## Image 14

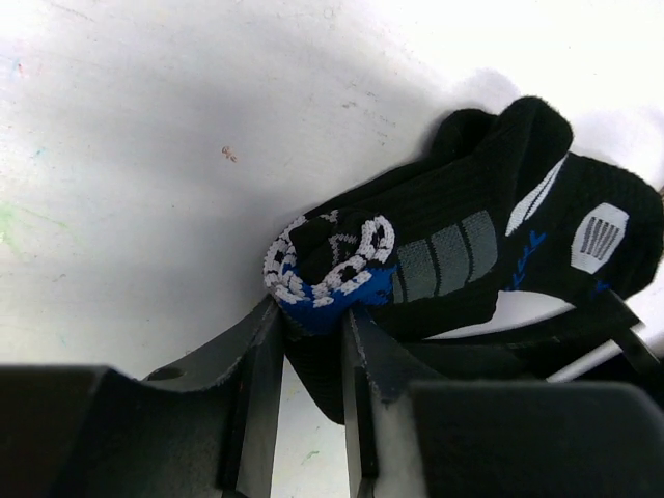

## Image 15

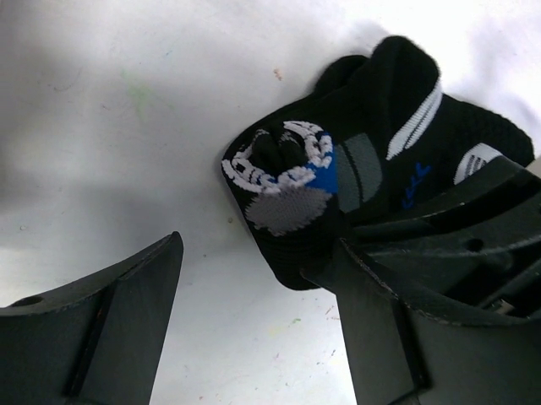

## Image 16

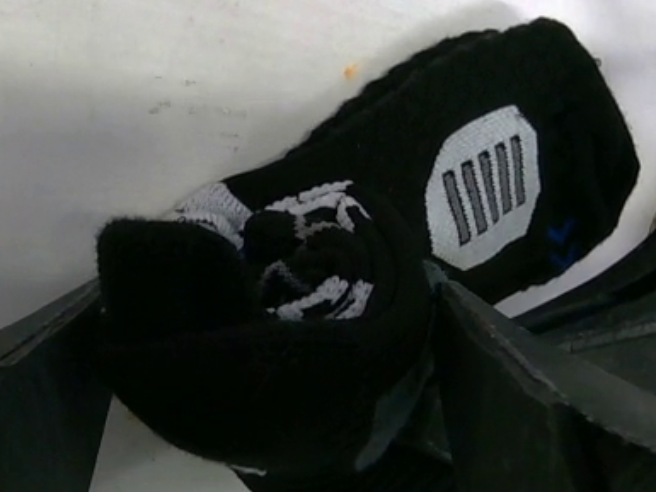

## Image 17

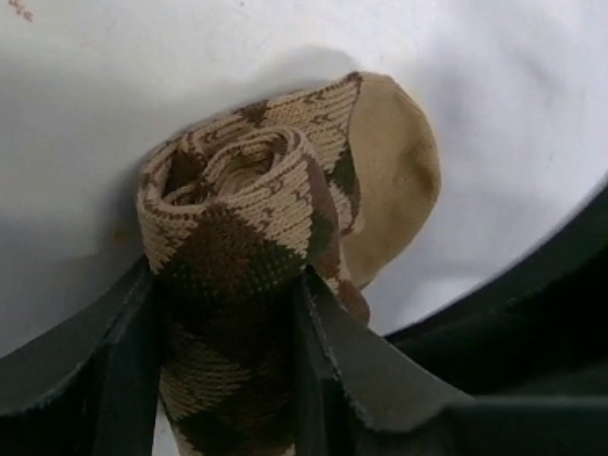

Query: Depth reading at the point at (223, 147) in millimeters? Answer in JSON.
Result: {"answer_mm": 148}
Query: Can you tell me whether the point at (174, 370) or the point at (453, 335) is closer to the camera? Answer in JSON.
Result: {"answer": "point at (174, 370)"}
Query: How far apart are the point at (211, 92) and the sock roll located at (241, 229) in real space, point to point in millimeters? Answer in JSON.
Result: {"answer_mm": 57}
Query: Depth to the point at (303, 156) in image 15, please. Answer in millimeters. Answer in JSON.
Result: {"answer_mm": 140}
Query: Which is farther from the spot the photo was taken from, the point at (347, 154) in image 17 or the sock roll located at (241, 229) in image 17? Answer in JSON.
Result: {"answer": "point at (347, 154) in image 17"}
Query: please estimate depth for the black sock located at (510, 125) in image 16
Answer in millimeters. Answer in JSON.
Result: {"answer_mm": 206}
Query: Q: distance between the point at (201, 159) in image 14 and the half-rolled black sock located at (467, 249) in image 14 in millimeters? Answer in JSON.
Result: {"answer_mm": 109}
